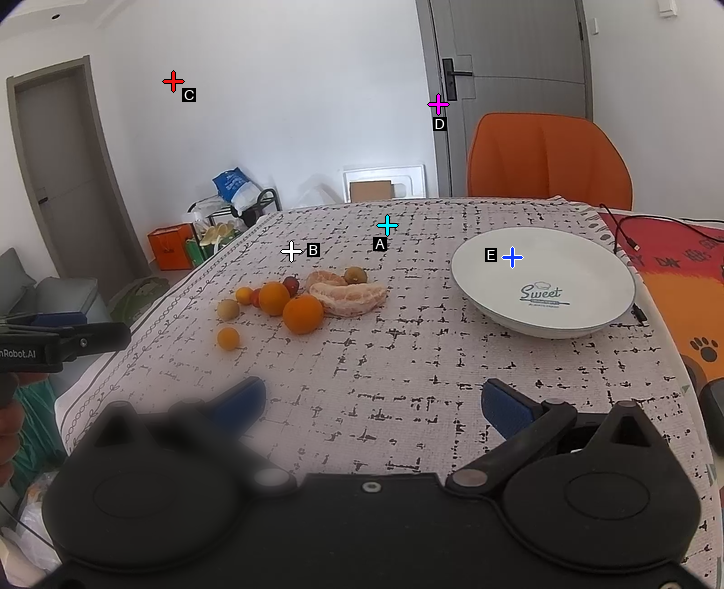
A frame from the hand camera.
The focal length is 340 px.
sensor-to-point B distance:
522 millimeters.
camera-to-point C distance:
1665 millimeters.
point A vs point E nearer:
Point E.
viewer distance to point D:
1518 millimeters.
